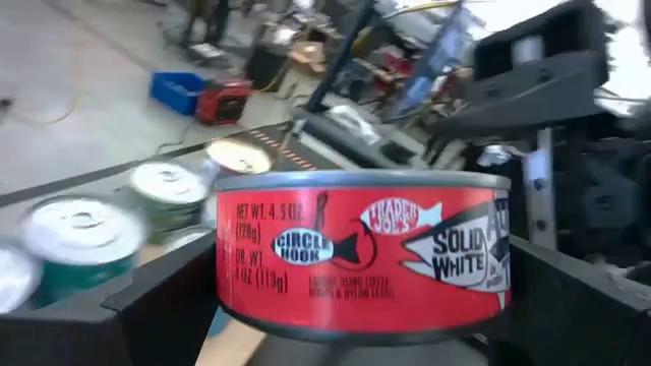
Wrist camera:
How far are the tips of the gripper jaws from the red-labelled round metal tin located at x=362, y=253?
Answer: 4.2 centimetres.
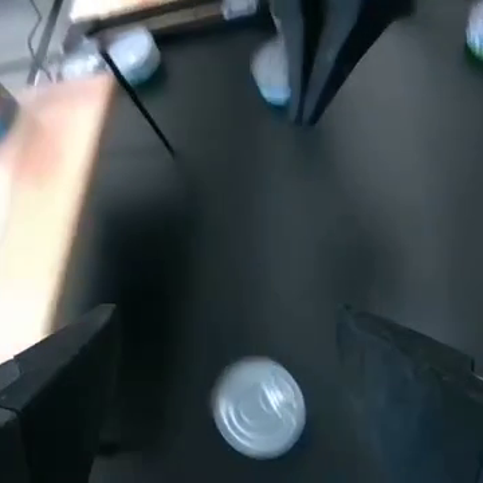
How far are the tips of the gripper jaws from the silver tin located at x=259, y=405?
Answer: 33.8 centimetres.
